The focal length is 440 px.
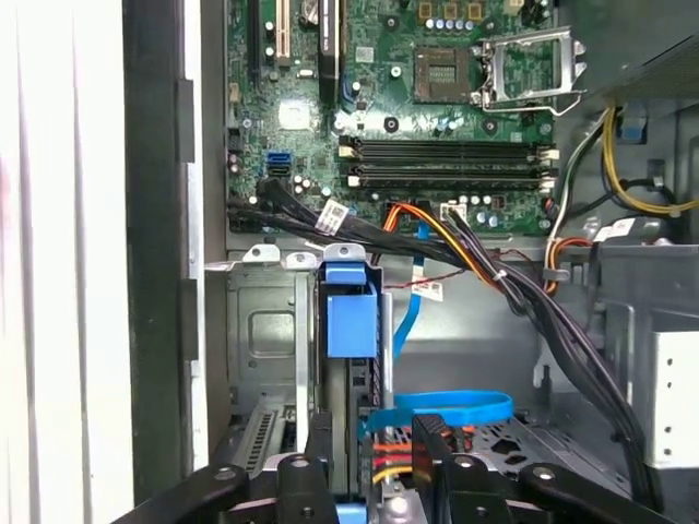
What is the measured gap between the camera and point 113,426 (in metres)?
0.334

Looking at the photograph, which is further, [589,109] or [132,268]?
[589,109]

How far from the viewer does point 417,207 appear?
0.287 metres

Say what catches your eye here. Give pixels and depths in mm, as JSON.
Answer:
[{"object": "disk", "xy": [352, 322], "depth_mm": 182}]

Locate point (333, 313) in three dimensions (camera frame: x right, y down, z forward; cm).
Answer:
(-0.6, 2.0, 18.1)

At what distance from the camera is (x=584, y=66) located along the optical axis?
0.980ft

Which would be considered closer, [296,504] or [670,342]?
[296,504]

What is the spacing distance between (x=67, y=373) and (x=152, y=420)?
0.729 ft

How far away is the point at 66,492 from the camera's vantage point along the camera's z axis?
33.4 centimetres

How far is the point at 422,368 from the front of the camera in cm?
34.7

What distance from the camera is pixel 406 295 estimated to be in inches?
13.49

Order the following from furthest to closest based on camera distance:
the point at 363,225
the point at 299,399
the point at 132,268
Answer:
1. the point at 363,225
2. the point at 299,399
3. the point at 132,268

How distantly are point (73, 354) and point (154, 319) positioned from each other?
22.4 centimetres

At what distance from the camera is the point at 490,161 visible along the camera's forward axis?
320mm

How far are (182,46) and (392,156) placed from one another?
17.9cm

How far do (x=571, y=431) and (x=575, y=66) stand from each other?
0.262m

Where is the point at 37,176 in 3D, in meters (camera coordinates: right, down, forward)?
(-0.235, -0.069, 0.325)

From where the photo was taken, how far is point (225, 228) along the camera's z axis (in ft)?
1.046
